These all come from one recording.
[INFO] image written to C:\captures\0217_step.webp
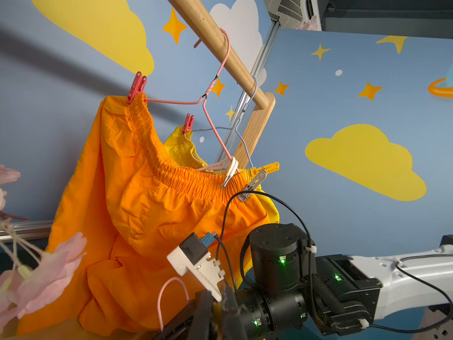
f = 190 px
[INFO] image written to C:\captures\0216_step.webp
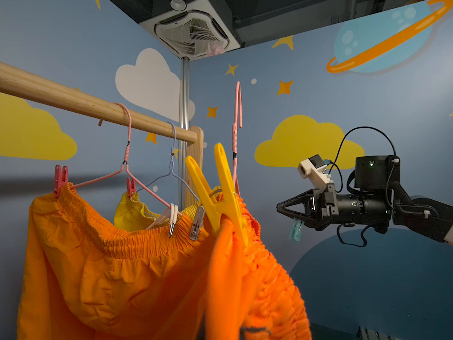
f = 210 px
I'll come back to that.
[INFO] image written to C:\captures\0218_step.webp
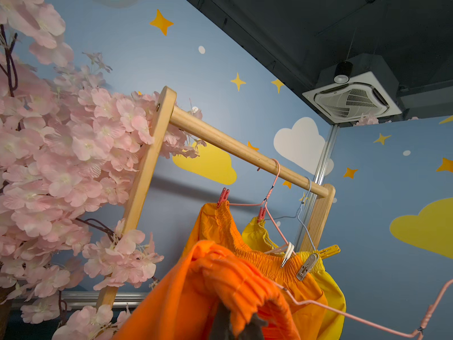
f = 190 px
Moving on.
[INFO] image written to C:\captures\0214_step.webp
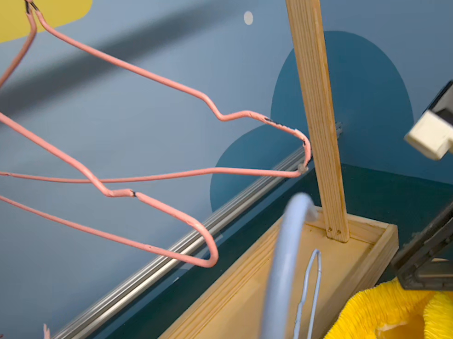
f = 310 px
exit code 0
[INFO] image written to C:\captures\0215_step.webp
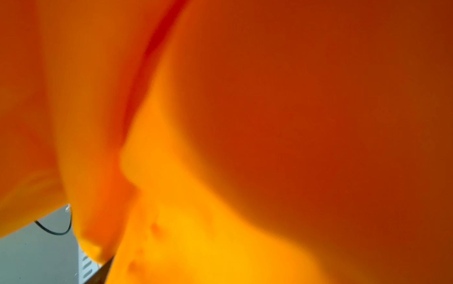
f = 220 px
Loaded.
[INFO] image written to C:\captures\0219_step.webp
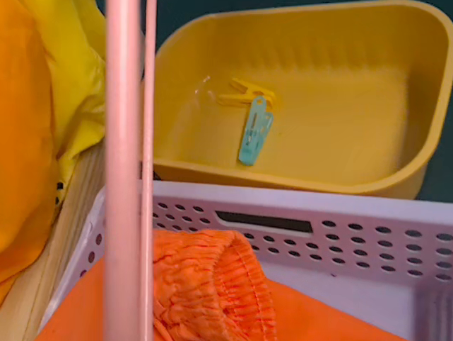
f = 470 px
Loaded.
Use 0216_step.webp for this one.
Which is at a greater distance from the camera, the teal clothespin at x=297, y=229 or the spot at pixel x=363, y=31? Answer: My answer is the spot at pixel x=363, y=31.
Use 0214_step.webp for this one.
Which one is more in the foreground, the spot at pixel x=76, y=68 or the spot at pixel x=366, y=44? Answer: The spot at pixel x=76, y=68, I think.
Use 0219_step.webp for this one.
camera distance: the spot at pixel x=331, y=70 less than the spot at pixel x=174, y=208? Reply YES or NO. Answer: NO.
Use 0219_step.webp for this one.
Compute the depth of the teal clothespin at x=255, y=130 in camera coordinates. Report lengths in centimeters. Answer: The depth is 45.0 centimetres.
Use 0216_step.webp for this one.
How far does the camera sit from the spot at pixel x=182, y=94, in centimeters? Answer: The spot at pixel x=182, y=94 sits about 88.1 centimetres away.
